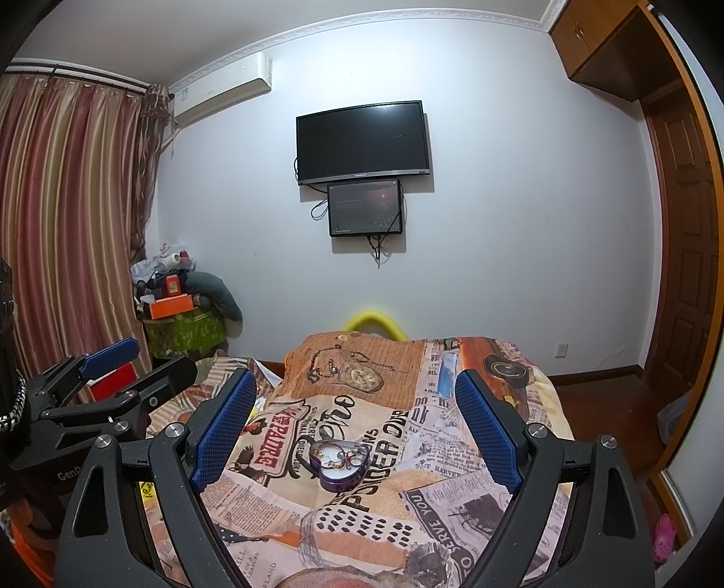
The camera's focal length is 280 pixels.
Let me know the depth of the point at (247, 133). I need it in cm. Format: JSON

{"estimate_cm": 154.7}

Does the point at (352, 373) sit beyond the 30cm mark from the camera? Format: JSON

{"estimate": true}

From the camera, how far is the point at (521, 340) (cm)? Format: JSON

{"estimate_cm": 145.7}

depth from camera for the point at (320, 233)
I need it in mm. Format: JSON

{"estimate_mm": 1591}

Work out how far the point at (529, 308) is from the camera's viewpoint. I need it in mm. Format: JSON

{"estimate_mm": 1402}

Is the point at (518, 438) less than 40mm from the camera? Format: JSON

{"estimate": false}

